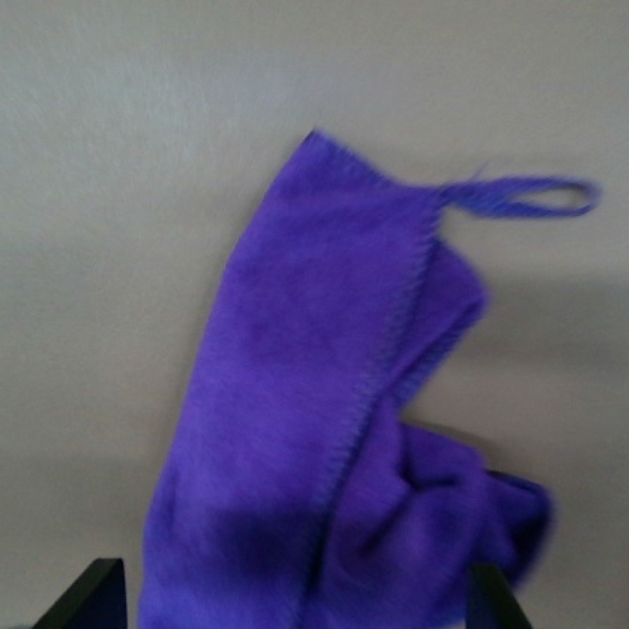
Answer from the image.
Q: Along the approach axis only, how far from the fingertips to the cloth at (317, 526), in millimeters? Roughly is fine.
A: 21 millimeters
Q: lateral offset of the cloth from the end effector's fingertips. In millimeters, please. Roughly is fine.
A: right by 4 millimeters
